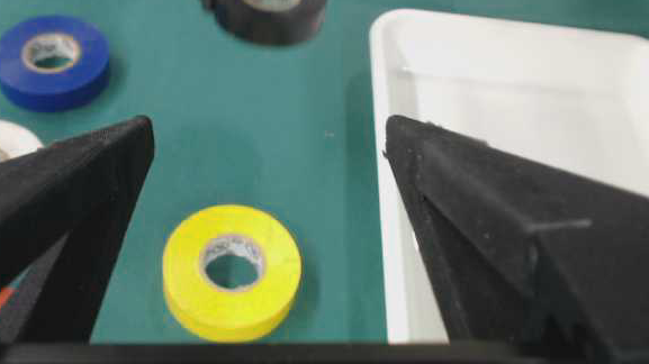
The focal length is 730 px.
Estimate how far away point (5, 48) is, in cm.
46.8
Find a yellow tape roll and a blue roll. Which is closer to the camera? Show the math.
Yellow tape roll: pixel (242, 314), depth ≈ 36.5 cm
Blue roll: pixel (50, 60), depth ≈ 48.9 cm
Compare the depths: 36.5 < 48.9
Answer: yellow tape roll
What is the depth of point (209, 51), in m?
0.514
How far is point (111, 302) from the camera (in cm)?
37.9
